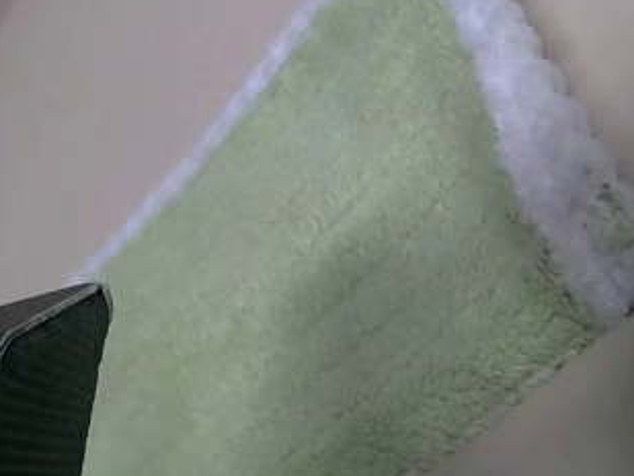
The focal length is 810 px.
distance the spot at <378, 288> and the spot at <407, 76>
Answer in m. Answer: 0.040
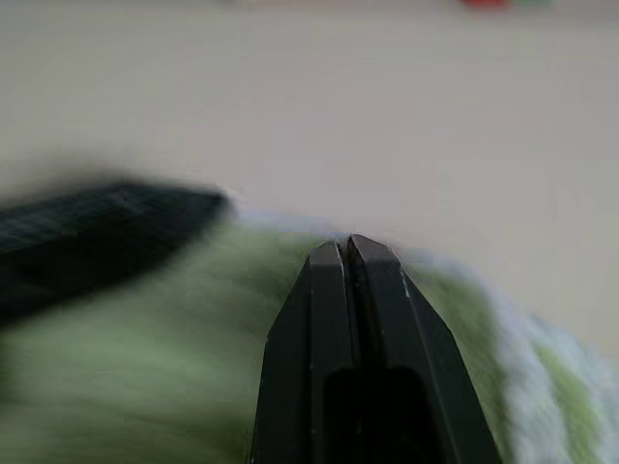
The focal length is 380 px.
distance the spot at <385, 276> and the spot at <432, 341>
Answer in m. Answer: 0.015
